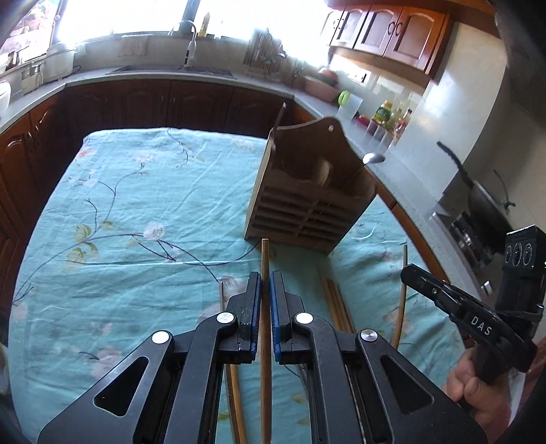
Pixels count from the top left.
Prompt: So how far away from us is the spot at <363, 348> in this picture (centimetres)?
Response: 6.0 centimetres

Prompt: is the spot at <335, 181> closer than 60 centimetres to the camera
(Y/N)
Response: Y

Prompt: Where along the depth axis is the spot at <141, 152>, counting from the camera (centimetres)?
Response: 36.7 centimetres

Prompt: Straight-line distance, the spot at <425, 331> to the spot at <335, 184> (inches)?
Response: 12.4 inches

